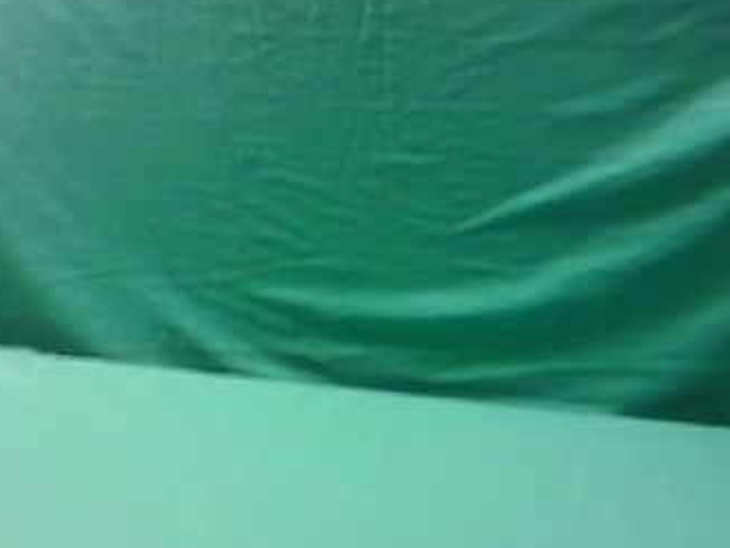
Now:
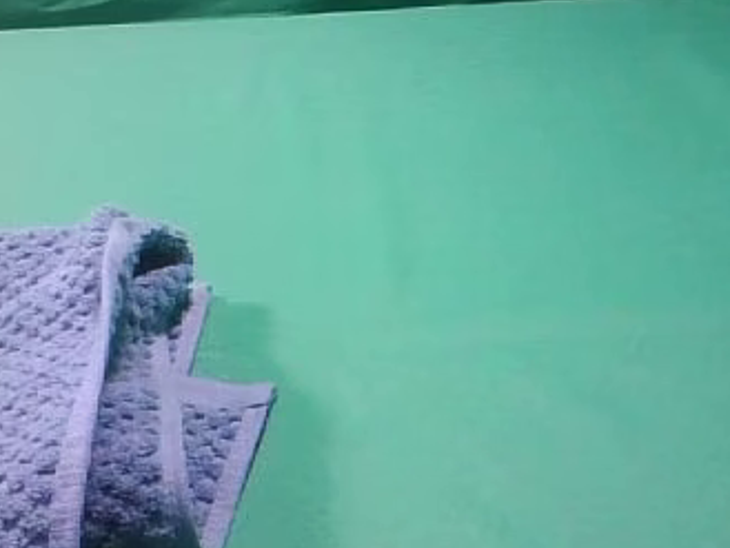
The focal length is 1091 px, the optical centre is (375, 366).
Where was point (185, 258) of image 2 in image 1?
out of view
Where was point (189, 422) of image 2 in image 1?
out of view
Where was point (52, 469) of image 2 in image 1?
out of view
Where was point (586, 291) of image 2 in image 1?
out of view
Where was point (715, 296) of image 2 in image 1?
out of view
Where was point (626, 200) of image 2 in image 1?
out of view
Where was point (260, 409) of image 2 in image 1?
out of view
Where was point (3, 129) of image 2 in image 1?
[386, 497]
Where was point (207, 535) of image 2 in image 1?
out of view
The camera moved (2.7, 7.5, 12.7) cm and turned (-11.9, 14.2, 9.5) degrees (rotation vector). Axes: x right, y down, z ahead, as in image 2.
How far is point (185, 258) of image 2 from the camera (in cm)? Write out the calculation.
Same point in image 1: out of view, so can't triangulate
Depth ≈ 41.3 cm
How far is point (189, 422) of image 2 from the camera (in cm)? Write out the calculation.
Same point in image 1: out of view, so can't triangulate
Depth ≈ 35.6 cm
